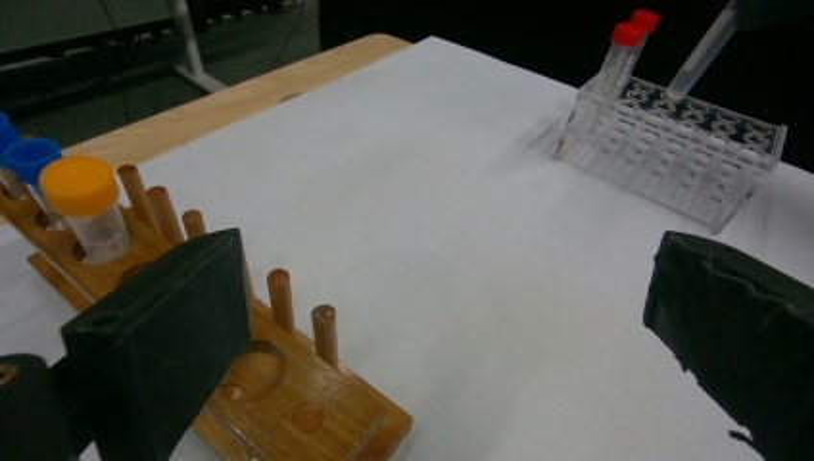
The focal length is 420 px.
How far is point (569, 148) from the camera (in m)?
0.39
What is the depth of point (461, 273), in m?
0.29
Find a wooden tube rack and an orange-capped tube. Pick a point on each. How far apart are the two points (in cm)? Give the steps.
Wooden tube rack: at (292, 408), depth ≈ 13.3 cm
Orange-capped tube: at (77, 179), depth ≈ 14.1 cm
Offset across the image ≈ 10.6 cm
Depth offset = 14.1 − 13.3 = 0.8 cm
Total distance = √(offset across the image² + depth offset²) = √(10.6² + 0.8²) = 10.6 cm
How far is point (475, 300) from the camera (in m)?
0.28
